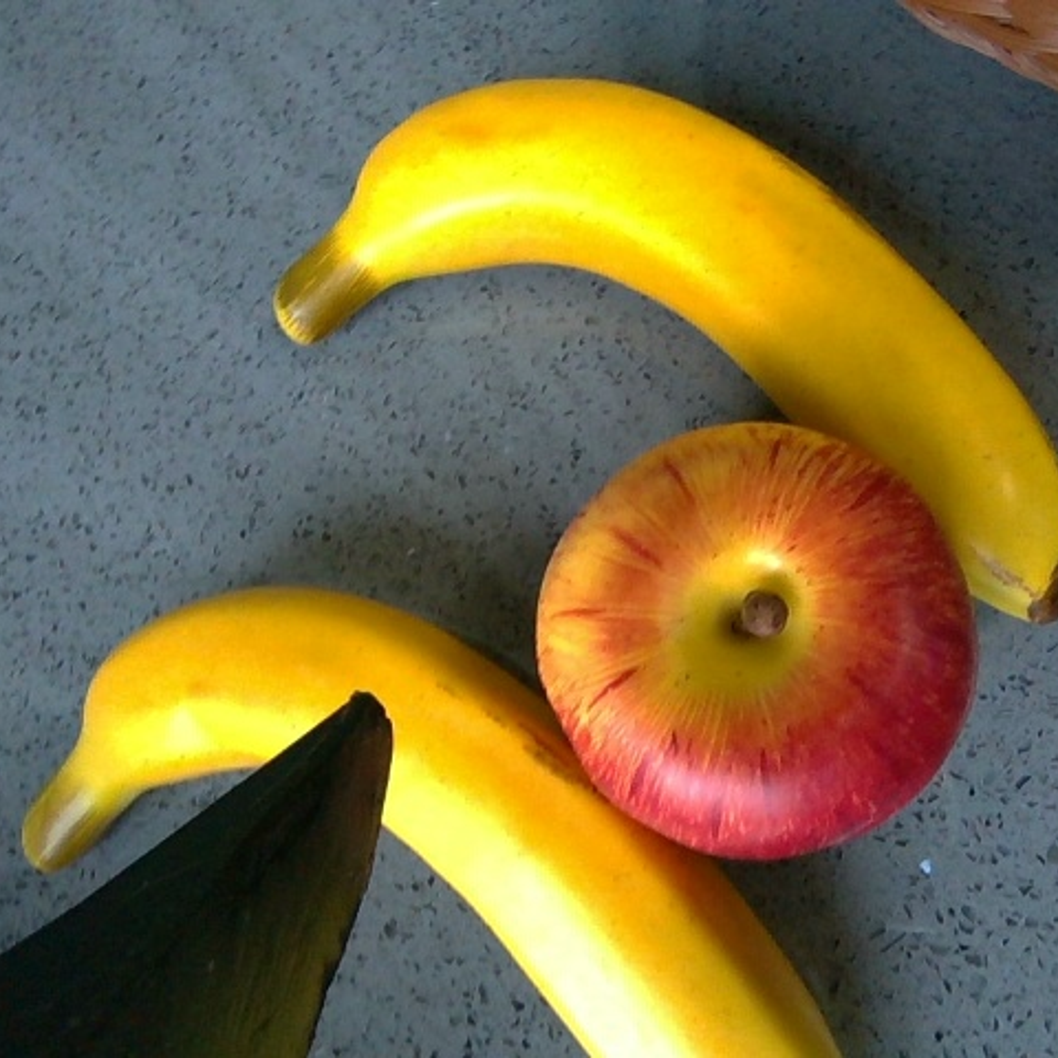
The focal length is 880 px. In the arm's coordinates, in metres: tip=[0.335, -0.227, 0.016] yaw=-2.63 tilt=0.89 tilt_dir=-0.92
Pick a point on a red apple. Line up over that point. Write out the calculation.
Red apple: at (759, 638)
Spot straight below the gripper: (746, 756)
Gap right in the picture ≈ 0.002 m
Gap up in the picture ≈ 0.018 m
Picture right, in the arm's axes = (cos(yaw), sin(yaw)) = (cos(-2.63), sin(-2.63)) = (-0.872, -0.490)
Picture up, in the arm's axes = (-sin(yaw), cos(yaw)) = (0.490, -0.872)
Move = gap right × picture right + gap up × picture up = 0.002 × (-0.872, -0.490) + 0.018 × (0.490, -0.872) = (0.007, -0.017) m
Goal = tip + move = (0.335, -0.227) + (0.007, -0.017) = (0.342, -0.244) m
Length of the move = √(0.007² + (-0.017)²) = 0.018 m
Lined up before moving (within 0.02 m)? 0.018 < 0.02, so yes
